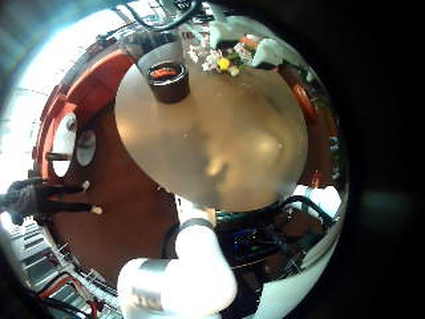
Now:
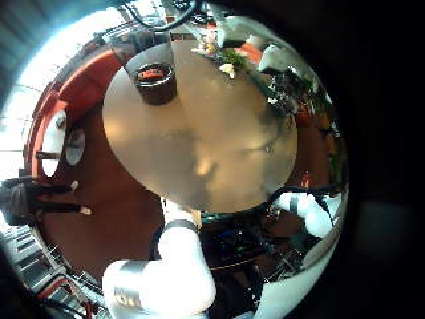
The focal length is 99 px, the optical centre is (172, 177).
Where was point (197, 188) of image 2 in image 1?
[208, 187]
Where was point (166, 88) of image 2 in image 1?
[179, 86]
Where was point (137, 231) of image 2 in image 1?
[147, 231]
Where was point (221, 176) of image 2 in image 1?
[235, 174]
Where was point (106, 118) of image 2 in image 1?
[118, 118]
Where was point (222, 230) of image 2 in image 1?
[234, 230]
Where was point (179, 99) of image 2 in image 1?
[192, 96]
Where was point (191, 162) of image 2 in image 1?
[203, 162]
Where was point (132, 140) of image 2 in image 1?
[145, 139]
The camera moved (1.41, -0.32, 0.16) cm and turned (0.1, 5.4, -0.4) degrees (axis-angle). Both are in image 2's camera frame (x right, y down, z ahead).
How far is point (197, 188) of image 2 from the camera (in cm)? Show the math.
Same point in image 1: (208, 187)
Lens distortion: small
Without the rotation = (208, 187) rotated by (-0.1, -5.4, 0.4) degrees = (198, 187)
Parallax in x = 198 - 197 = 1 px, too small to triangulate
Estimated depth ≈ 28.6 cm
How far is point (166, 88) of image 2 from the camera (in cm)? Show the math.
Same point in image 1: (179, 86)
Lens distortion: too large to triangulate
Estimated depth ≈ 21.1 cm
